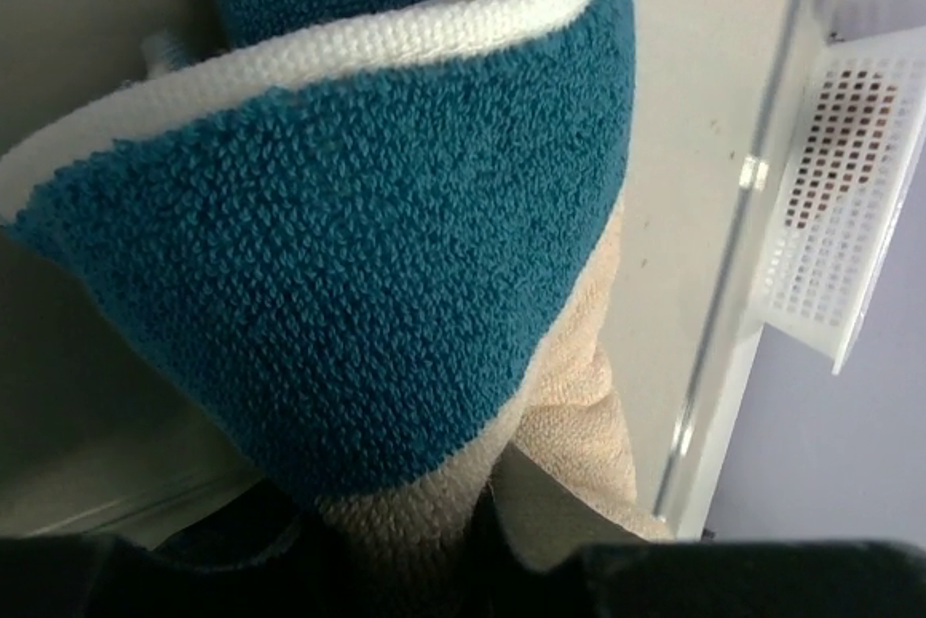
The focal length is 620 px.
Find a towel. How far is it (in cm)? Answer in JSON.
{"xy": [344, 222], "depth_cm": 6.6}
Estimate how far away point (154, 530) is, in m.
0.152
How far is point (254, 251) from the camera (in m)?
0.065
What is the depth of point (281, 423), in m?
0.072
